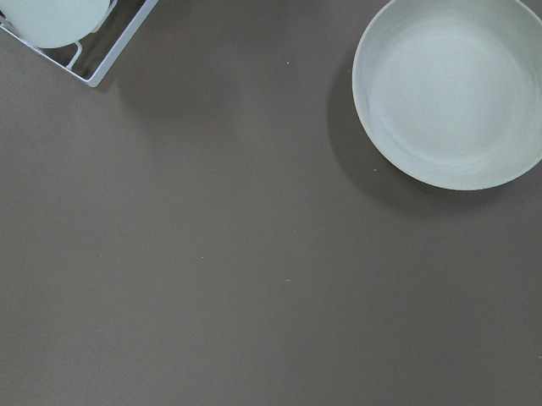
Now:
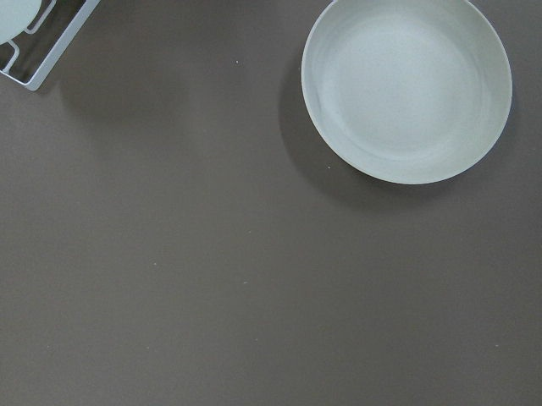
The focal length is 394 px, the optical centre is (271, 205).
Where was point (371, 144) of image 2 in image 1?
[419, 148]
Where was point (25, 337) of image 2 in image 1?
[79, 321]
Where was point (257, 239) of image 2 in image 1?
[301, 238]
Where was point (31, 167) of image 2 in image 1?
[89, 160]
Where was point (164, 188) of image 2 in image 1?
[213, 184]
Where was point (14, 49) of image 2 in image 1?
[78, 47]
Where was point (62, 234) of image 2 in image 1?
[116, 225]
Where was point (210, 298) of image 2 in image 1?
[254, 293]
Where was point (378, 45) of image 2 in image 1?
[430, 48]
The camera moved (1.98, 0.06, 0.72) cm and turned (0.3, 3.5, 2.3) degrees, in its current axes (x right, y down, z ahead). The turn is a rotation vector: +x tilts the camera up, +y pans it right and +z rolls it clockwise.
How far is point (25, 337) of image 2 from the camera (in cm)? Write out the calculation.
Same point in image 1: (79, 321)
Lens distortion: small
Corrected for the turn = (79, 321) rotated by (-0.3, -3.5, -2.3) degrees = (53, 335)
Disparity in x = 53 - 25 = 28 px
Pixels from centre = 53 - 271 = -218 px
Depth = (focal length * move right - pixels from centre * move ahead) / disparity = (394 * 1.98 - (-218) * 0.72) / 28 = (780.12 - (-156.96)) / 28 = 937.08 / 28 = 33.5 cm
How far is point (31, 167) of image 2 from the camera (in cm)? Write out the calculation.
Same point in image 1: (89, 160)
Lens distortion: small
Corrected for the turn = (89, 160) rotated by (-0.3, -3.5, -2.3) degrees = (57, 169)
Disparity in x = 57 - 31 = 26 px
Pixels from centre = 57 - 271 = -214 px
Depth = (focal length * move right - pixels from centre * move ahead) / disparity = (394 * 1.98 - (-214) * 0.72) / 26 = (780.12 - (-154.08)) / 26 = 934.2 / 26 = 35.9 cm
